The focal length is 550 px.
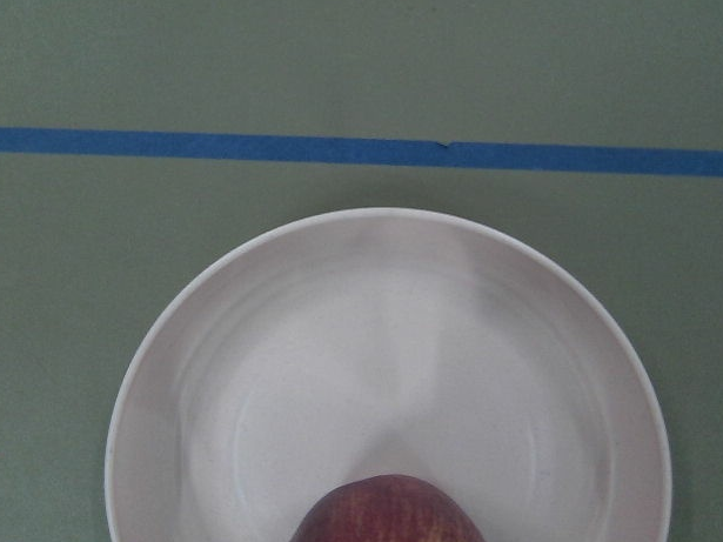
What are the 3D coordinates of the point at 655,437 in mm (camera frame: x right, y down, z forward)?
(101, 57, 187)

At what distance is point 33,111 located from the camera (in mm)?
220

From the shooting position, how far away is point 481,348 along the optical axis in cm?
20.5

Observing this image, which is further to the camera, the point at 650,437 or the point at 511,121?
the point at 511,121

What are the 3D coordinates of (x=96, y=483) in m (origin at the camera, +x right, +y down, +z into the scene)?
(-0.111, 0.089, 0.227)

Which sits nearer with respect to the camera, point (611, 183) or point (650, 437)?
point (650, 437)

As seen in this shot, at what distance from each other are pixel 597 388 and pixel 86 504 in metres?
0.21

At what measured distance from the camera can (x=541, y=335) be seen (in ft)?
0.66

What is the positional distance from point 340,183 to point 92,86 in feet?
0.35

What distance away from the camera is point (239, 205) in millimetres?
218

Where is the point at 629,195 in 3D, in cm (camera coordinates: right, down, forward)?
(10.3, -2.9, 20.9)

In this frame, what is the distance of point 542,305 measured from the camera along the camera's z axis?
0.20 metres

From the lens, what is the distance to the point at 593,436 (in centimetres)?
19.7

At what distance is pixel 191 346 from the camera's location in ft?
0.65

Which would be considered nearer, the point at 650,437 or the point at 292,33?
the point at 650,437

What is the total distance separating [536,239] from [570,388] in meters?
0.06

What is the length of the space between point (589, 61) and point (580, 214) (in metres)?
0.06

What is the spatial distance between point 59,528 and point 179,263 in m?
0.12

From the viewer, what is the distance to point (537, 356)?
0.20m

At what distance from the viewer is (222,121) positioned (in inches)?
8.50

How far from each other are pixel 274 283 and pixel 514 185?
0.325 feet
